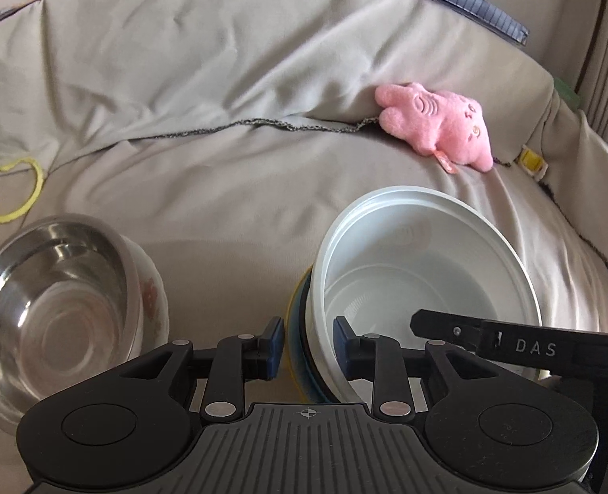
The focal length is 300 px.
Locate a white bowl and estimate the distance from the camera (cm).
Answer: (422, 275), 18 centimetres
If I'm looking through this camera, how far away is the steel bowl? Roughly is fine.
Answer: 19 centimetres
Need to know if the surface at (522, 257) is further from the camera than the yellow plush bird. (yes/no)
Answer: no yellow plush bird in this image
